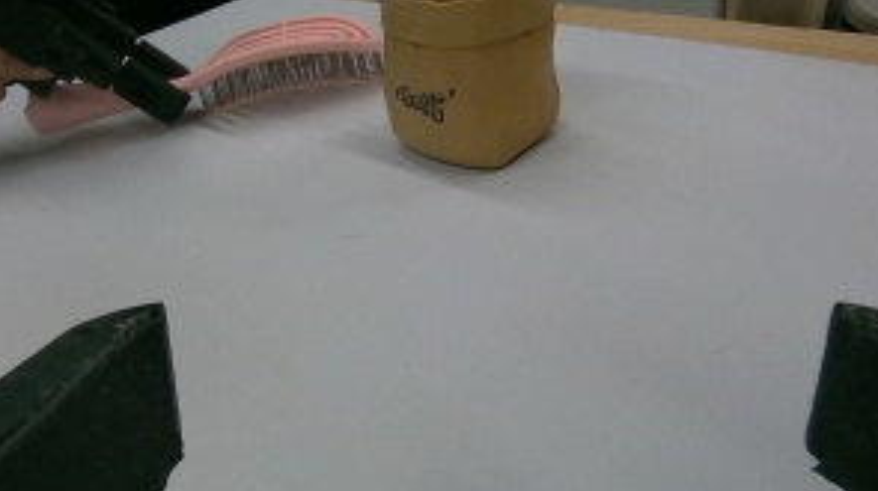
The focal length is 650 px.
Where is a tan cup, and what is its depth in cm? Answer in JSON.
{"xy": [471, 75], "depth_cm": 27.0}
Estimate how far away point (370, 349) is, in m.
0.219
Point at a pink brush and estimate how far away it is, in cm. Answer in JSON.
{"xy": [311, 52], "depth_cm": 39.2}
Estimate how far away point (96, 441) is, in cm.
7.0
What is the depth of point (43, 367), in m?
0.070
